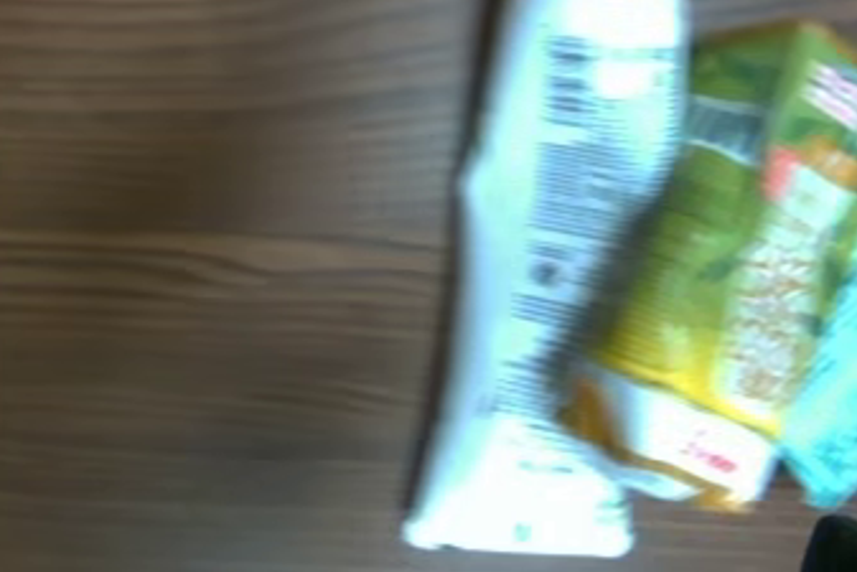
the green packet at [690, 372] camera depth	21cm.
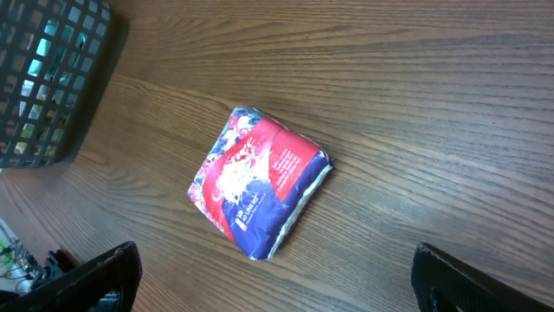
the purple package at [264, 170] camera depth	28cm.
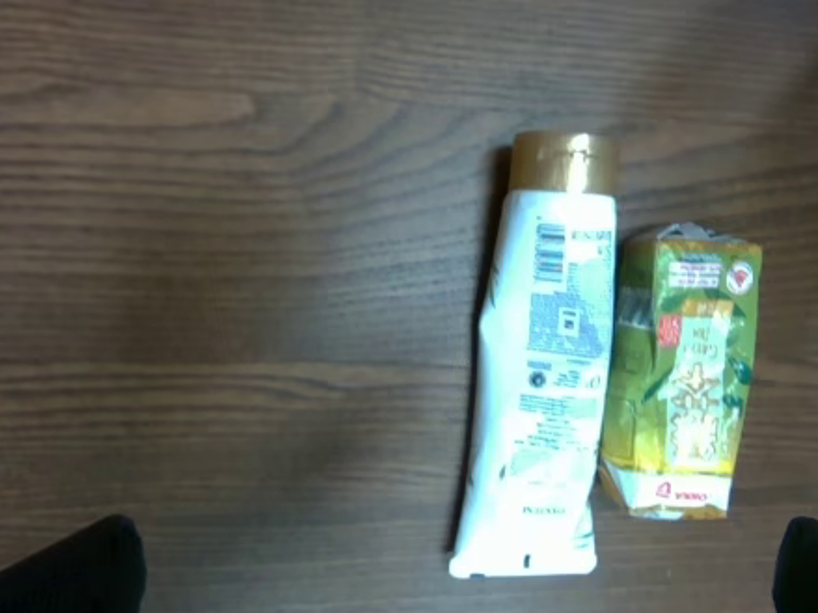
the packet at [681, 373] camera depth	26cm.
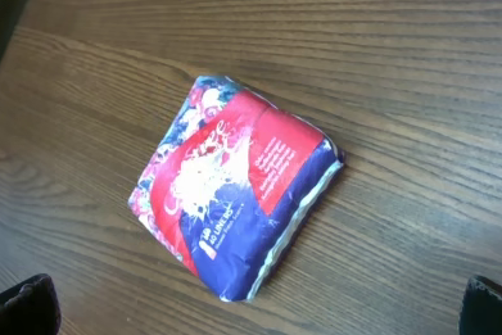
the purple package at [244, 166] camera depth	28cm.
